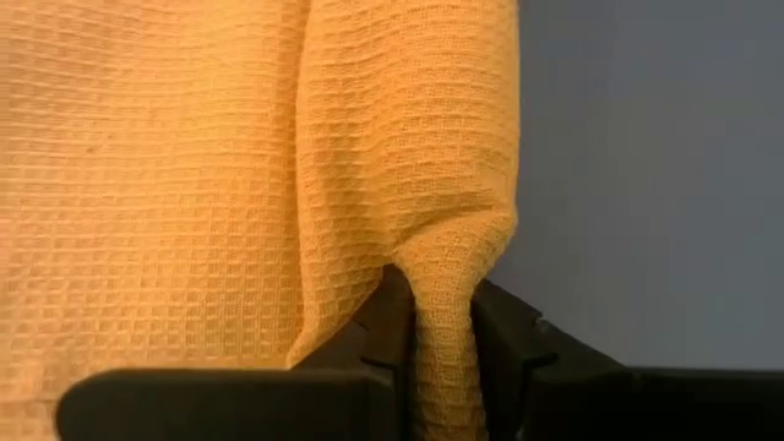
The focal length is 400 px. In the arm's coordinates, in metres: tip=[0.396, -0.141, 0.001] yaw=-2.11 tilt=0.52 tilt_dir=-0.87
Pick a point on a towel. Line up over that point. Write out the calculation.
Towel: pixel (444, 284)
Going straight down, the gripper lands at: (430, 294)
Gap right in the image ≈ -0.004 m
Gap up in the image ≈ 0.002 m
Image right, in the arm's axes = (cos(yaw), sin(yaw)) = (cos(-2.11), sin(-2.11)) = (-0.513, -0.858)
Image up, in the arm's axes = (-sin(yaw), cos(yaw)) = (0.858, -0.513)
Move = gap right × image right + gap up × image up = -0.004 × (-0.513, -0.858) + 0.002 × (0.858, -0.513) = (0.004, 0.002) m
Goal = tip + move = (0.396, -0.141) + (0.004, 0.002) = (0.400, -0.139) m
Distance to move = √(0.004² + 0.002²) = 0.004 m
Lined up already (within 0.02 m)? 0.004 < 0.02, so yes
